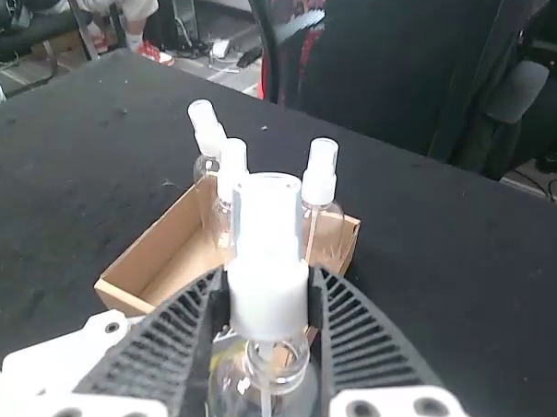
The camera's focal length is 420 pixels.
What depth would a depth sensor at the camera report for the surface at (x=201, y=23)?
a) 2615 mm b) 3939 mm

a

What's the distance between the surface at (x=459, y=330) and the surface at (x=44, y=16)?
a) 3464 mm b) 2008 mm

b

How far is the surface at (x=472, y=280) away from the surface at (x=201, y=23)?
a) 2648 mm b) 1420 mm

a

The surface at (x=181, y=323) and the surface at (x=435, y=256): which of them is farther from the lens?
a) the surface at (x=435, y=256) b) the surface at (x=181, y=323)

a

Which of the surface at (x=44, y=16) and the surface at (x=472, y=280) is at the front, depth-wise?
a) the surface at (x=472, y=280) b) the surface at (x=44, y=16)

a

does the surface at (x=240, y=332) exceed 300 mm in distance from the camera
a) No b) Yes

a

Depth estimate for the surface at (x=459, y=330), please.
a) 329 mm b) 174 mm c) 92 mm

a

